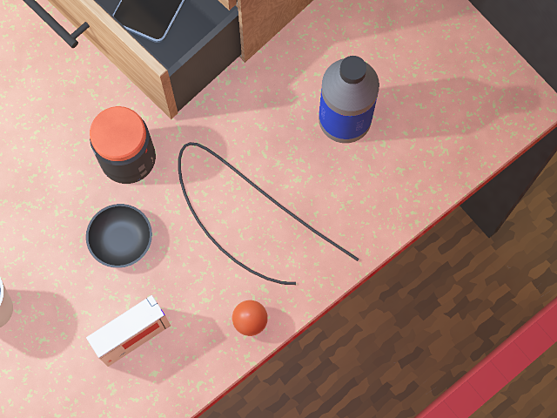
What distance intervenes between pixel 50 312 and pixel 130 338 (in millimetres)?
134

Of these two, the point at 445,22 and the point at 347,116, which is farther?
the point at 445,22

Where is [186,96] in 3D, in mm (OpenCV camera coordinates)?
(-116, -142, 1360)

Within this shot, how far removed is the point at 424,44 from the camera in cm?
141.0

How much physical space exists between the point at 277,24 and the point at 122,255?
35.7cm

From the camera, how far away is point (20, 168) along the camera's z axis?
136.2 centimetres

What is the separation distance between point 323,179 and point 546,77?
1.046ft

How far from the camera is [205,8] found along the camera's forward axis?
4.647ft

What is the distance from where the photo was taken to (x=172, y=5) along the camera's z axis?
1408 mm

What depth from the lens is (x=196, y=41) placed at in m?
1.403

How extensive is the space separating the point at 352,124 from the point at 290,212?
0.134 metres

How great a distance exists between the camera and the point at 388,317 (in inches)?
75.94

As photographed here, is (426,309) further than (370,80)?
Yes

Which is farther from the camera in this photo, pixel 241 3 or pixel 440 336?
pixel 440 336

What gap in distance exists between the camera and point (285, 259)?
1.329 metres

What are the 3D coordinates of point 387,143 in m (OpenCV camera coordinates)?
(0.139, -0.084, 1.372)

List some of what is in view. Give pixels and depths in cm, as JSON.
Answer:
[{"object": "ball", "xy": [250, 318], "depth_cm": 126.5}, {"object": "jar", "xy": [122, 144], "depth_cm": 126.7}]

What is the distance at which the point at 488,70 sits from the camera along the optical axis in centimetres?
140.0
